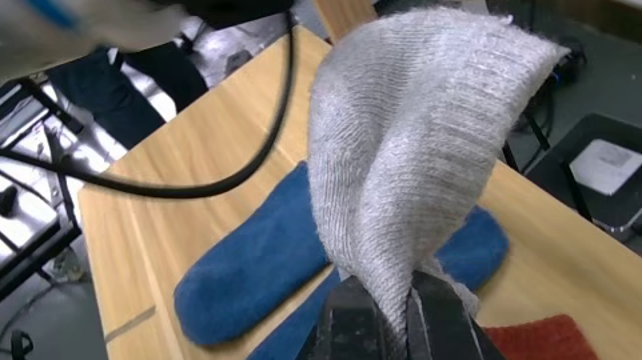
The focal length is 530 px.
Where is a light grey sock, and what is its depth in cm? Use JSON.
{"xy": [421, 94], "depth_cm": 9.6}
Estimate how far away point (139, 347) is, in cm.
38.5
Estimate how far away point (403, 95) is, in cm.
9.9
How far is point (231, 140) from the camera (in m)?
0.499
